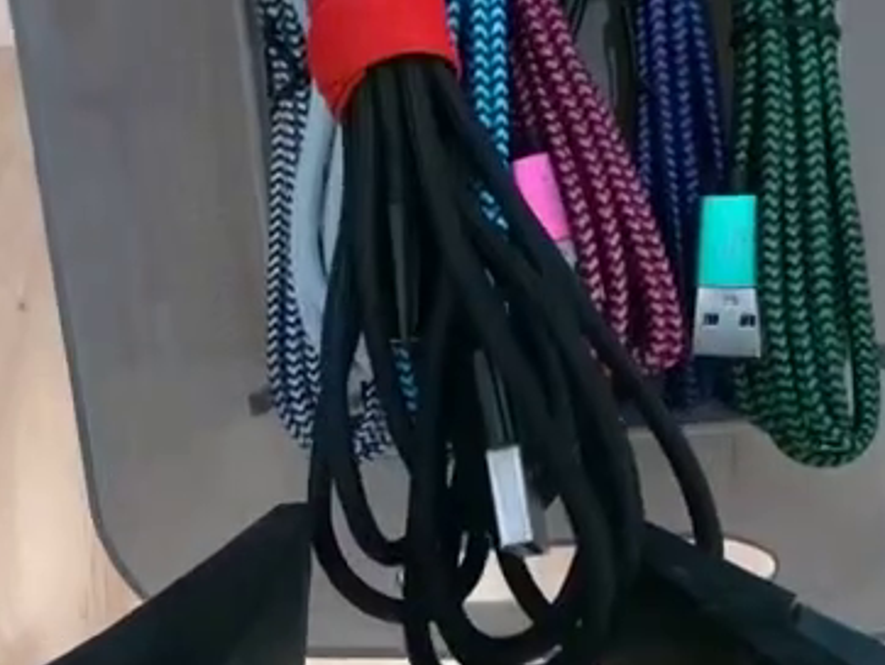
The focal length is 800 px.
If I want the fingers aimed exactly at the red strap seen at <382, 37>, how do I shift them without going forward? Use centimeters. 1.0 centimetres left, then 6.3 centimetres up
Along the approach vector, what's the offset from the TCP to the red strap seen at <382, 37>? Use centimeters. 1.9 centimetres
